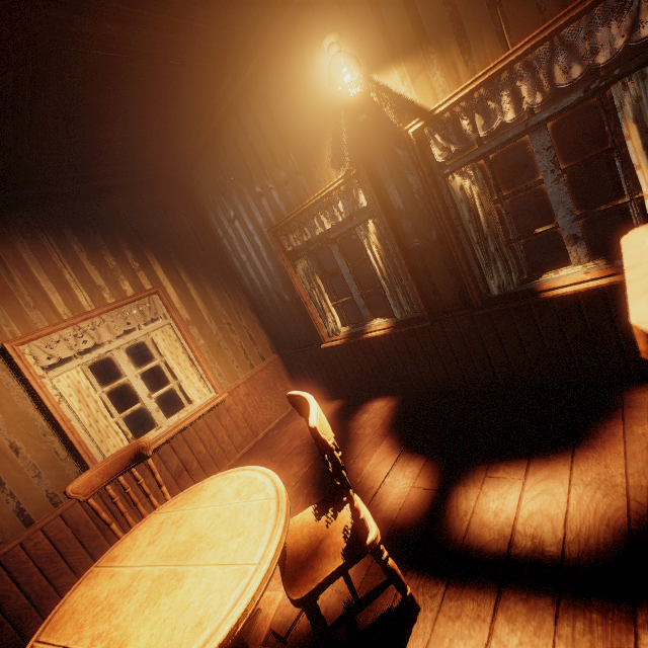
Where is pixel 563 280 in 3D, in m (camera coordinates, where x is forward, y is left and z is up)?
(2.41, -1.78, 0.32)

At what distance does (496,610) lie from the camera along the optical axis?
1530 millimetres

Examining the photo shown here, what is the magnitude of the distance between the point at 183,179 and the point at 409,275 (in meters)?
3.59

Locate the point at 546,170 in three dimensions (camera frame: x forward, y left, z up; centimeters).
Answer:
(225, -154, 107)

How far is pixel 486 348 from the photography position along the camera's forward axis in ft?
9.91

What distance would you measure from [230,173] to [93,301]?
2.20 meters

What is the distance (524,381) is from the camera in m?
2.93

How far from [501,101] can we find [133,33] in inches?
107

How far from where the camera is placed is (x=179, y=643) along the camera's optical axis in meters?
1.20

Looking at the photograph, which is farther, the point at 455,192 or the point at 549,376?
the point at 549,376

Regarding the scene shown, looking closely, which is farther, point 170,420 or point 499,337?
point 170,420

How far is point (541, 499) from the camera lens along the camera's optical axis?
1918mm

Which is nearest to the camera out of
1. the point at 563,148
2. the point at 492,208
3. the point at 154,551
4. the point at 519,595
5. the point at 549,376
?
the point at 519,595

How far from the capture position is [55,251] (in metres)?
3.46

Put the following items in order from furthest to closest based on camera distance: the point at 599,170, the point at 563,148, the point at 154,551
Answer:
1. the point at 563,148
2. the point at 599,170
3. the point at 154,551

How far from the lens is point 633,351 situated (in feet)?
7.74

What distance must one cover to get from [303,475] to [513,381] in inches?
87.5

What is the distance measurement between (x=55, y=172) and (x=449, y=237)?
415 centimetres

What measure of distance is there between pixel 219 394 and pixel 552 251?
34.4 ft

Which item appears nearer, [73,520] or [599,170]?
[73,520]

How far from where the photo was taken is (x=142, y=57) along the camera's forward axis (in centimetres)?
267

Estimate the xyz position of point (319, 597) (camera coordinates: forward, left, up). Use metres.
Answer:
(1.99, 0.03, -1.68)

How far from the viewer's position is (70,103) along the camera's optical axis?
276 cm
